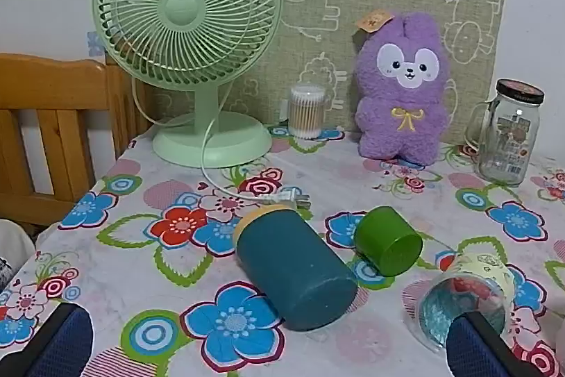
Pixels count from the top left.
Is it a mistake to try to cover the dark teal cup at (294, 269) with a cloth cut exactly to the outline of the purple plush?
no
Using a depth slice that isolates whichever of the purple plush and the dark teal cup at (294, 269) is nearer, would the slice contain the dark teal cup at (294, 269)?
yes
Suppose someone insists the pale yellow paper cup at (464, 298) is not closer to the camera than the purple plush. Are they right or wrong?
wrong
Which way should the purple plush slide to get farther from the centre of the photo, right or left?
right
Listing them left to right as the camera sees them, which should I name first, the green desk fan or the small green cup at (388, 241)?
the green desk fan
Would a rightward swipe starting at the green desk fan, as seen by the camera, head toward the dark teal cup at (294, 269)?
yes
